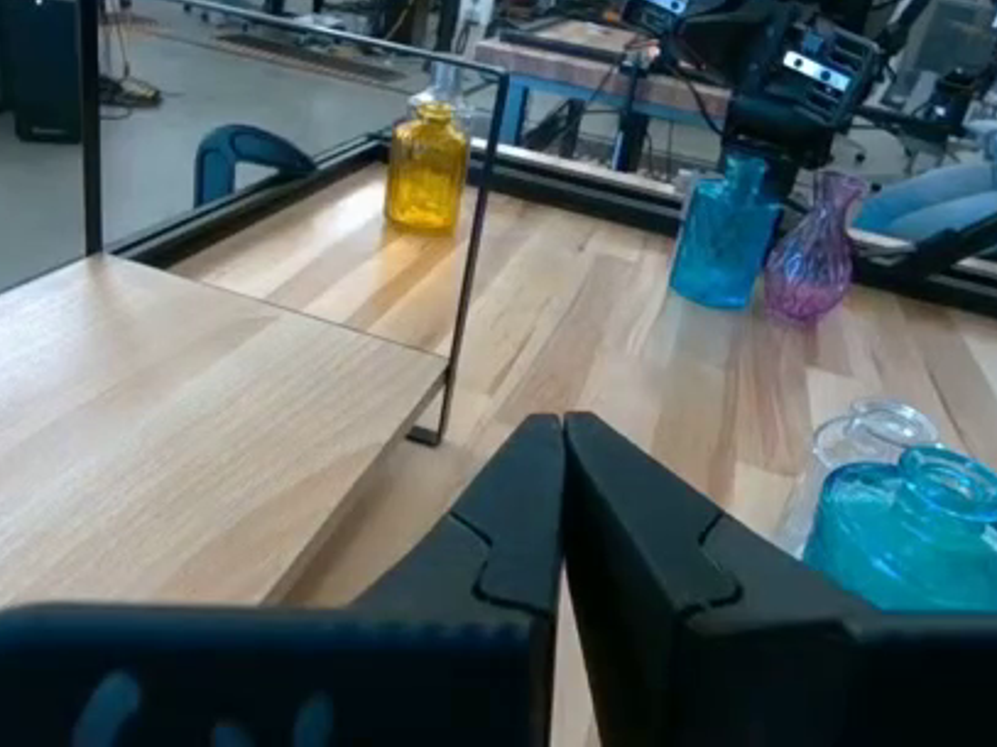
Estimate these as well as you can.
**Question:** Is the blue vase at (917, 542) beyond where the jaws end up after a 0.2 metres advance along their pointing direction?
(1) No
(2) Yes
**Answer:** 1

**Question:** How much do the fingers need to go left or right to get in line with the blue vase at (917, 542)?
(1) 0.119 metres left
(2) 0.119 metres right
**Answer:** 2

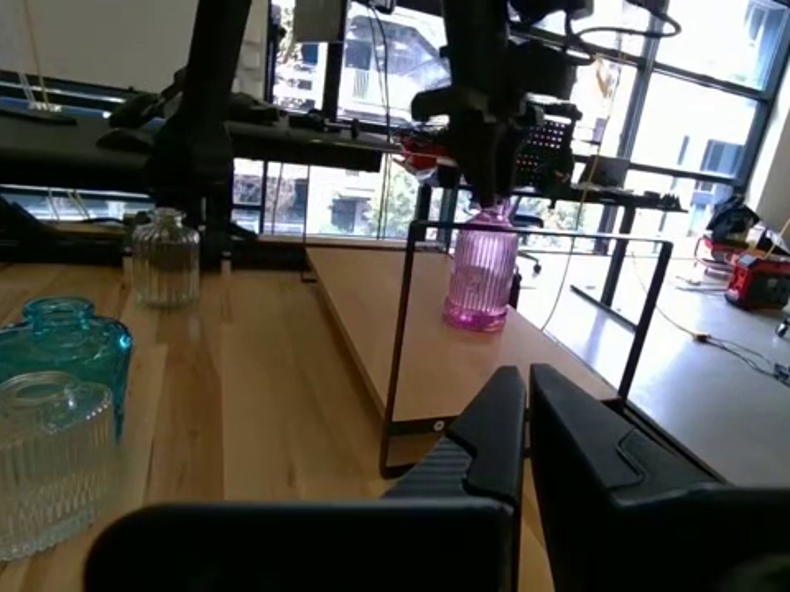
**Question:** Is the blue vase at (74, 342) beyond where the jaws end up after a 0.13 metres advance along their pointing direction?
(1) No
(2) Yes
**Answer:** 2

**Question:** How much do the fingers need to go left or right to get in line with the blue vase at (74, 342)?
(1) 0.244 metres right
(2) 0.244 metres left
**Answer:** 2

